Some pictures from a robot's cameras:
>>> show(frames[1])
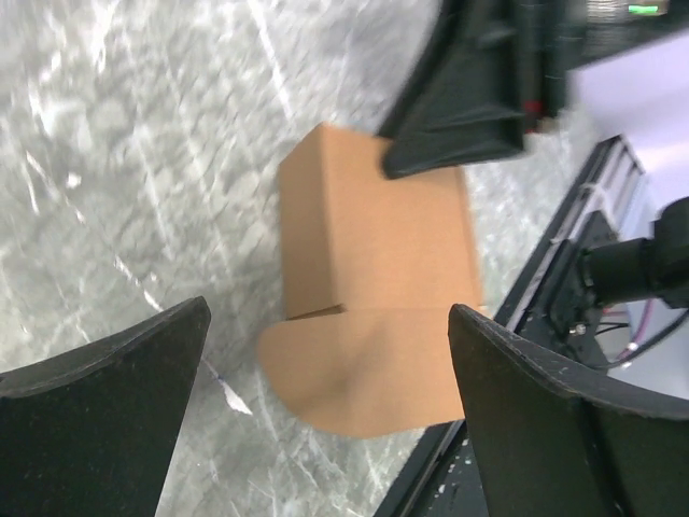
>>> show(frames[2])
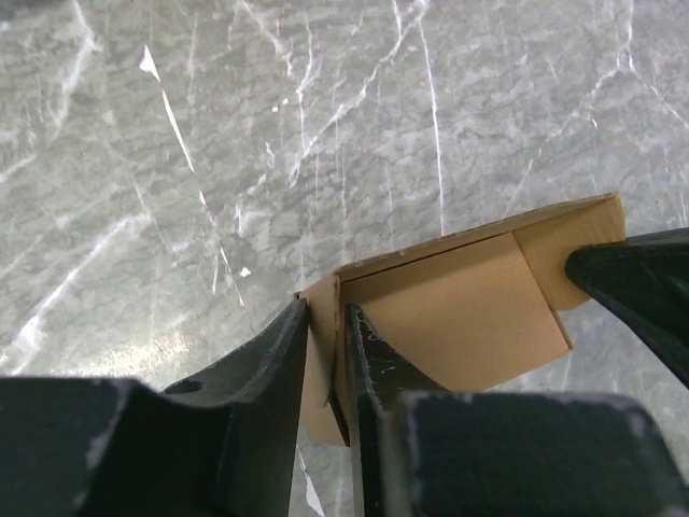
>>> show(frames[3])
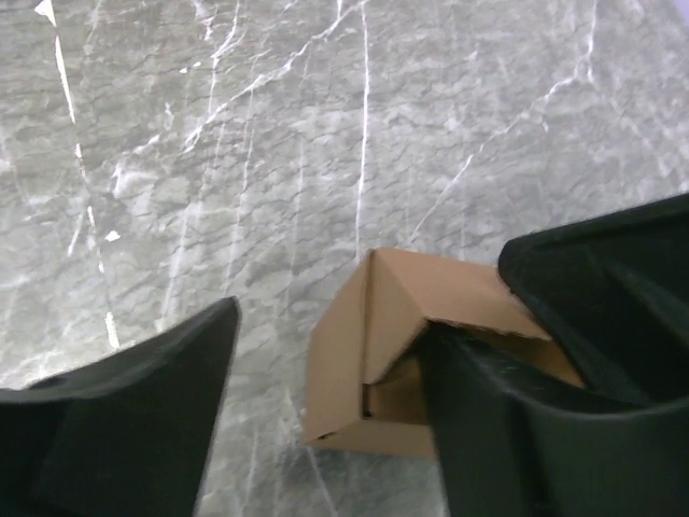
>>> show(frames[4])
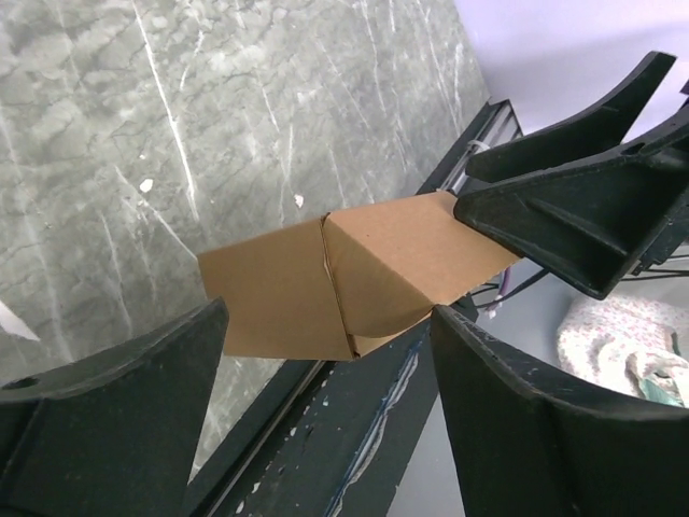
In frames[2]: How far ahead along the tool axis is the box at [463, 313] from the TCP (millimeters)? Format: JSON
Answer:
{"value_mm": 15}
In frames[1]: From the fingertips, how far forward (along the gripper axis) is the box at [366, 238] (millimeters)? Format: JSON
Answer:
{"value_mm": 71}
